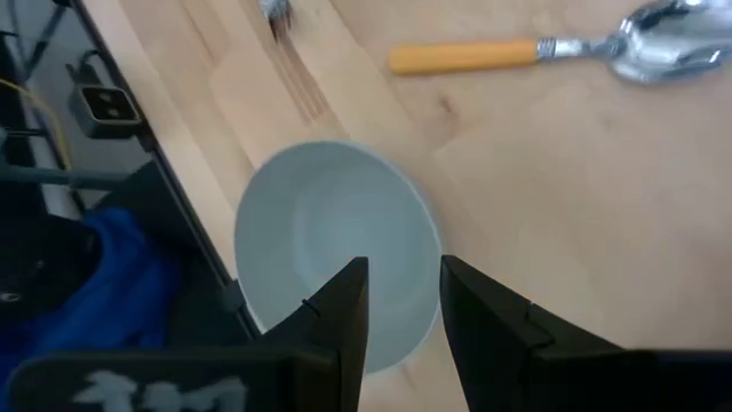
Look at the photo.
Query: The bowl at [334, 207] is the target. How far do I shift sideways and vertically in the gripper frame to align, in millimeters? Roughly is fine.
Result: Left: 37 millimetres; down: 46 millimetres
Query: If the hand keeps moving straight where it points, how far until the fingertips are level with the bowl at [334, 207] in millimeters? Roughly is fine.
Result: 177 millimetres
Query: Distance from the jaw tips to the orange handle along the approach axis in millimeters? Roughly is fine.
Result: 155 millimetres
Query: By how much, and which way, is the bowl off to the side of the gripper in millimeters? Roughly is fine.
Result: Left: 37 millimetres
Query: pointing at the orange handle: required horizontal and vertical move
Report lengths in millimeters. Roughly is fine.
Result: Right: 53 millimetres; up: 63 millimetres
